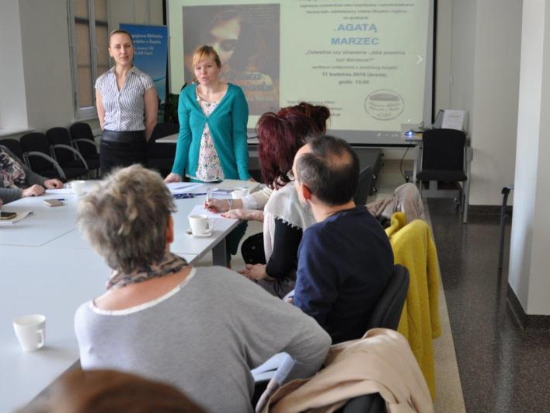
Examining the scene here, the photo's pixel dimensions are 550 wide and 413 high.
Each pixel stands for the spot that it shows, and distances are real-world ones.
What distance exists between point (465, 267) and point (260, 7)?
537cm

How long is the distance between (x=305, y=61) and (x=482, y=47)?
119 inches

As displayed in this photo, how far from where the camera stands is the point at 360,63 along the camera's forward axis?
349 inches

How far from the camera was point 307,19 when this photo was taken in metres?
8.92

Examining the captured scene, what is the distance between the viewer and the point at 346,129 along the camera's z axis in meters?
9.06

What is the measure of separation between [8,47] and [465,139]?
4837 millimetres

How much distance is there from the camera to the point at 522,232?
3896 mm

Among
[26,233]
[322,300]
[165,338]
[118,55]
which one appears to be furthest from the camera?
[118,55]

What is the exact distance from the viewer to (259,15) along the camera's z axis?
9040 mm

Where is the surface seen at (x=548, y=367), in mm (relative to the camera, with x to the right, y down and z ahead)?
(1368, 804, 3279)

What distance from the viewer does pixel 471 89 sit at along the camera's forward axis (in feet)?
22.3

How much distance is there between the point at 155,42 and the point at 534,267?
676 centimetres

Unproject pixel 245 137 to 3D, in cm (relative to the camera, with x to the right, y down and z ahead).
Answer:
(-20, -45, 432)

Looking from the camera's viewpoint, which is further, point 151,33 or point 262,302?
point 151,33

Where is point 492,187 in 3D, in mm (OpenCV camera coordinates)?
(2226, -198, 6706)

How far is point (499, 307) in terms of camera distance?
414cm

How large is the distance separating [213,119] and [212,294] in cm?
296

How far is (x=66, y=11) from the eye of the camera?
25.2 feet

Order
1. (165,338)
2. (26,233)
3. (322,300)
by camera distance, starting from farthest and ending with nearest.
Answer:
(26,233), (322,300), (165,338)

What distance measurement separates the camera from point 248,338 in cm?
142

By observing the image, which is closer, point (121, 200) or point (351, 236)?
point (121, 200)

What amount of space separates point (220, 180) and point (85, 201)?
2.97 metres
